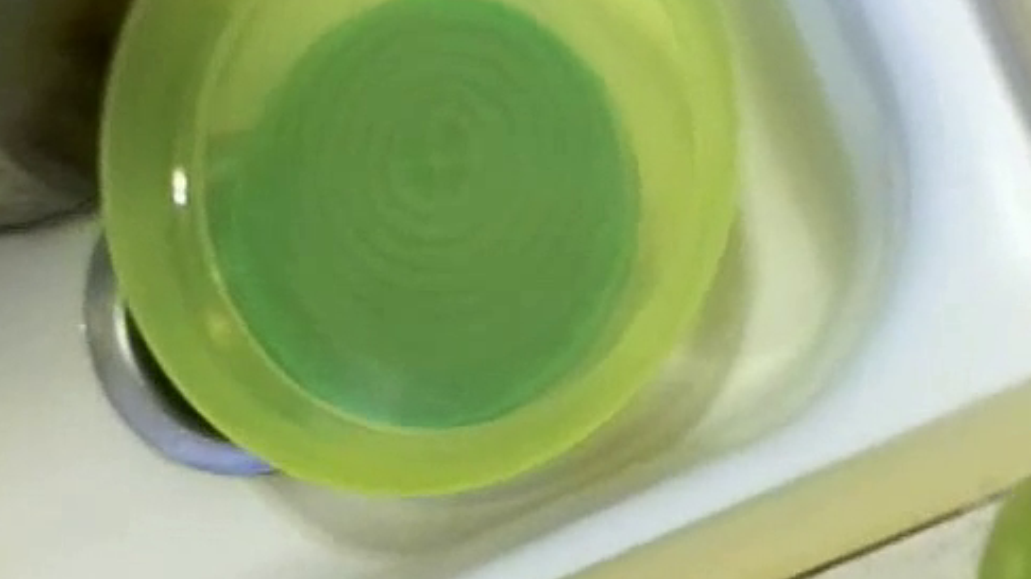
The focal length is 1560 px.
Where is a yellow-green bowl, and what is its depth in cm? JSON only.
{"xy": [418, 100], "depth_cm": 43.6}
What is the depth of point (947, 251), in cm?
30.3
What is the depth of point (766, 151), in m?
0.433
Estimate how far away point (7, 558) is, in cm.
51.7
